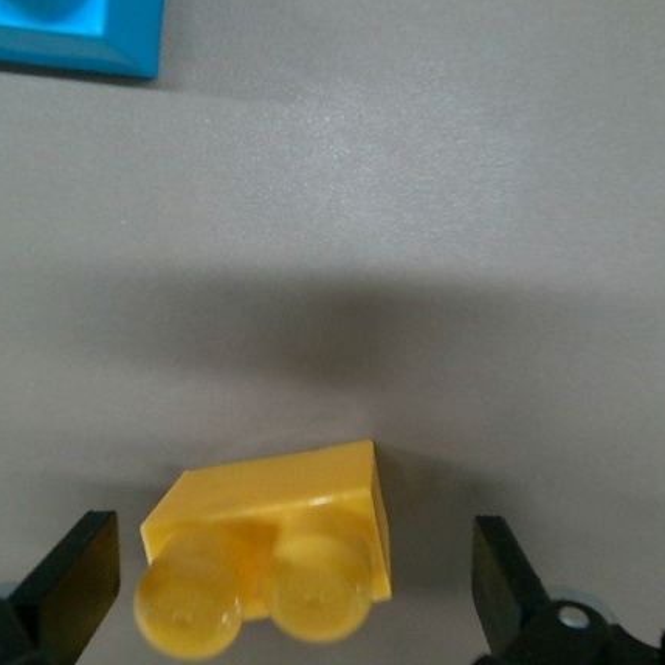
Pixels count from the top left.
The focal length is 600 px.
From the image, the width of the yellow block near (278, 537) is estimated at 0.062 m.
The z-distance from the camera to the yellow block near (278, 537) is 0.154 m.
